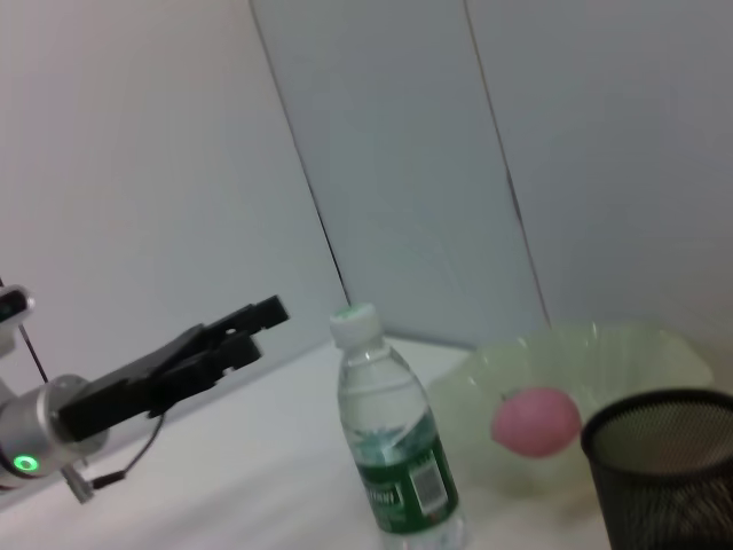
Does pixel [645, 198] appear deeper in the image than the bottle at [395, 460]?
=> Yes
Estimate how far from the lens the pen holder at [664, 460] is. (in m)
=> Around 0.382m
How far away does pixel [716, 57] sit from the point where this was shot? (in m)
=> Around 0.460m
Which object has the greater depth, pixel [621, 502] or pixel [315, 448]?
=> Pixel [315, 448]
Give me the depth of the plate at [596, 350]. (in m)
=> Around 0.603m
